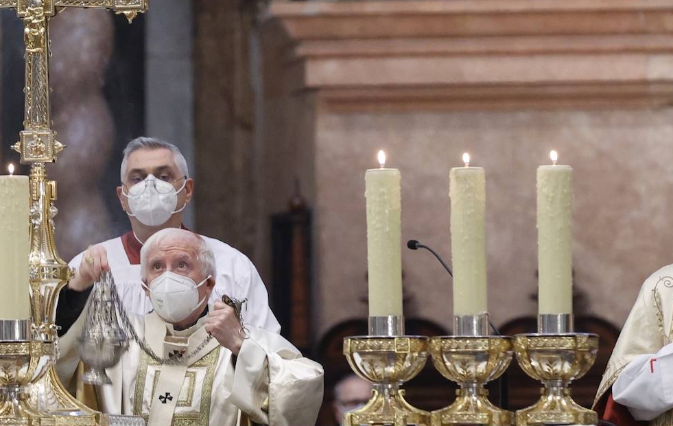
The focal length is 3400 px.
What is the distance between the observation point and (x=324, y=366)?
13.9 metres

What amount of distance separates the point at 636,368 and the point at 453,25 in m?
6.01

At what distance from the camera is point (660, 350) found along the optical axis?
8529 millimetres

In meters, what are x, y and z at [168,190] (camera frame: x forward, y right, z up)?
(8.98, -0.44, 0.06)

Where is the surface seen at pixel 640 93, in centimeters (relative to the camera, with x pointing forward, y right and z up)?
(1453, 130, 51)

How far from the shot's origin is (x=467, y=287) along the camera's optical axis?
7005mm

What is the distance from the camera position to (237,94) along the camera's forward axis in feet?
53.4

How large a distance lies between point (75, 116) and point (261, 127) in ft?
6.19

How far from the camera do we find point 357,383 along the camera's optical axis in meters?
12.5

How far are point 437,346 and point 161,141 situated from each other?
275cm

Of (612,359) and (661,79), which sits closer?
(612,359)

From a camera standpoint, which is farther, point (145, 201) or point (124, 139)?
point (124, 139)

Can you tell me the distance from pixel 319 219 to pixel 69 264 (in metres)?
6.44

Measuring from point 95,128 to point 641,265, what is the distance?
237cm

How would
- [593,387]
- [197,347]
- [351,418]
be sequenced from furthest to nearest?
[593,387] → [197,347] → [351,418]

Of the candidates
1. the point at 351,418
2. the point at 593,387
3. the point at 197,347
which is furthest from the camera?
the point at 593,387

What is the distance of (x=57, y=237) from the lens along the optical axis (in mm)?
14177

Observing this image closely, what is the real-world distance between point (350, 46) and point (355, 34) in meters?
0.06

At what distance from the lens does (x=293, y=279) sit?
14.4 m

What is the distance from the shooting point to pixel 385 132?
14.5 metres

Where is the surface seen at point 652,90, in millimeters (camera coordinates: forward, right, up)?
(14496, 1343, 520)

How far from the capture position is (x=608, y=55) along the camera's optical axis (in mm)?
14461
